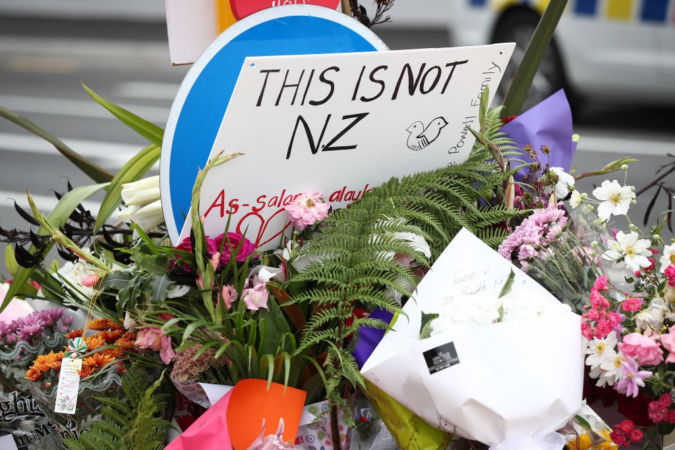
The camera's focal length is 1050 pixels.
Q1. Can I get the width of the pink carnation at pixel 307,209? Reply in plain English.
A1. Roughly 0.07 m.

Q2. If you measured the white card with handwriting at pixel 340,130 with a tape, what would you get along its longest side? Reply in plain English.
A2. around 0.62 m

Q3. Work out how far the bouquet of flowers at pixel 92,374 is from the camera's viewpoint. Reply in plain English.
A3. The camera is 1.75 m from the bouquet of flowers at pixel 92,374.

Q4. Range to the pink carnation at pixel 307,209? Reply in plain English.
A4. The depth is 1.82 m.

